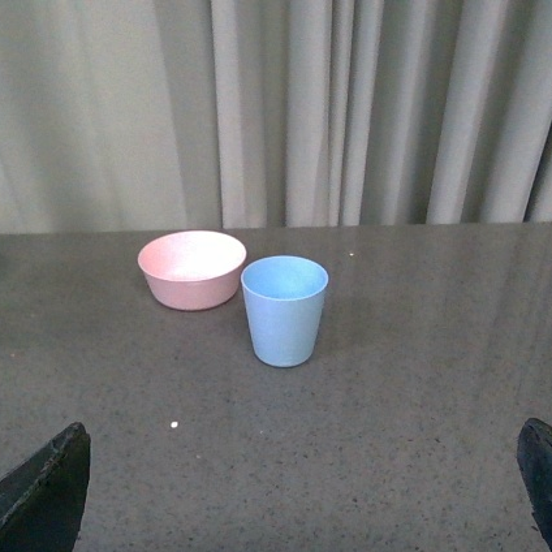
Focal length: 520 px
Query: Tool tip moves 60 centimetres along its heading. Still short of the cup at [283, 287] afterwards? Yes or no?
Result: No.
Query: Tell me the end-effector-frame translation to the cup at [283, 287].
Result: Right: 1.3 centimetres / down: 15.5 centimetres / forward: 37.2 centimetres.
